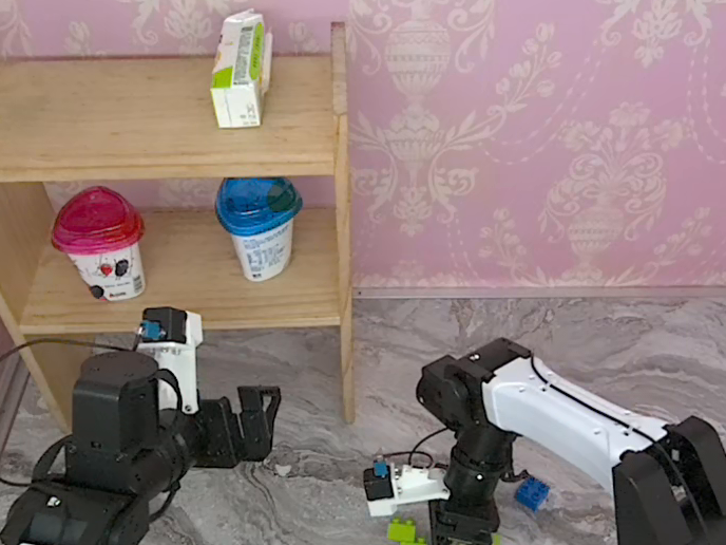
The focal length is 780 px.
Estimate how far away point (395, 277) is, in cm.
125.3
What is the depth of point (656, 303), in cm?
122.0
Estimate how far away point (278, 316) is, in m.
0.92
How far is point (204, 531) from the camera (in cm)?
97.4
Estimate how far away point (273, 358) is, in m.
1.15
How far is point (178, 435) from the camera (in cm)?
66.1
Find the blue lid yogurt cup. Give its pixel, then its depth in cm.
(262, 211), 87.8 cm
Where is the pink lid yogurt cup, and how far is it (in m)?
(100, 227), 0.847 m
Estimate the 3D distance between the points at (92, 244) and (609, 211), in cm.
71.9
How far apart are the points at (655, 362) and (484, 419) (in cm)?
49.3
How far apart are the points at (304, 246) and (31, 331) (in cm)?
33.6
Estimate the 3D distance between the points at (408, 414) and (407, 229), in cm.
28.2
